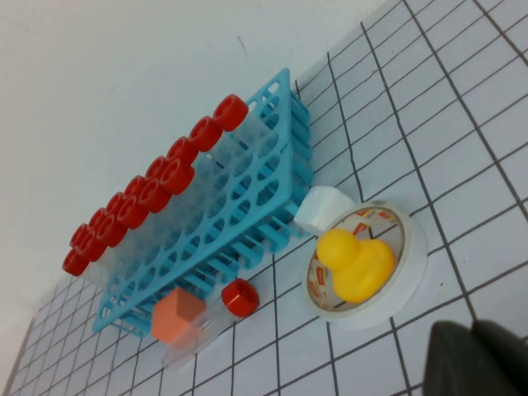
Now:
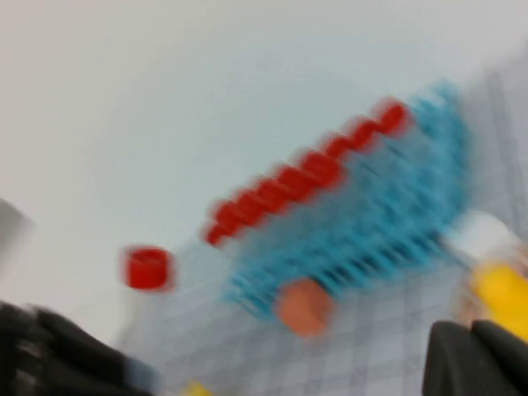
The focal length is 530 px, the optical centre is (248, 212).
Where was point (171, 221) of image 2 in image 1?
[46, 257]
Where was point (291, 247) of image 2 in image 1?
[161, 259]
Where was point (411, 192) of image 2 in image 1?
[259, 181]
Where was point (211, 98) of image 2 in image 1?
[54, 121]
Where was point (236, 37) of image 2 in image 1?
[63, 54]
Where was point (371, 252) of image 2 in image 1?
[232, 244]
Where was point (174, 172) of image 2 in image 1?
[36, 205]
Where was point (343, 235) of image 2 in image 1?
[206, 236]
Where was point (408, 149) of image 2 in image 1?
[249, 139]
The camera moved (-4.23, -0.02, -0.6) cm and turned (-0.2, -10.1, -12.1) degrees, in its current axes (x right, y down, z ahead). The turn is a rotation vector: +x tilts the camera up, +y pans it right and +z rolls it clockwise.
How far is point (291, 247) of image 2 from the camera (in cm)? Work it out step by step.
Same point in image 1: (161, 259)
Lens distortion: small
Corrected for the turn = (161, 259) rotated by (0.2, 10.1, 12.1) degrees = (247, 247)
Disparity in x = 247 - 291 = -44 px
Pixels from centre = 247 - 248 = -1 px
Depth = (focal length · move right - pixels from centre · move ahead) / disparity = (530 · (-4.23) - (-1) · (-0.6)) / (-44) = (-2241.9 - 0.6) / (-44) = -2242.5 / (-44) = 51.0 cm
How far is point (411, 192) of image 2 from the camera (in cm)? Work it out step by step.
Same point in image 1: (259, 181)
Lens distortion: small
Corrected for the turn = (259, 181) rotated by (0.2, 10.1, 12.1) degrees = (360, 192)
Disparity in x = 360 - 411 = -51 px
Pixels from centre = 360 - 248 = 112 px
Depth = (focal length · move right - pixels from centre · move ahead) / disparity = (530 · (-4.23) - 112 · (-0.6)) / (-51) = (-2241.9 - (-67.2)) / (-51) = -2174.7 / (-51) = 42.6 cm
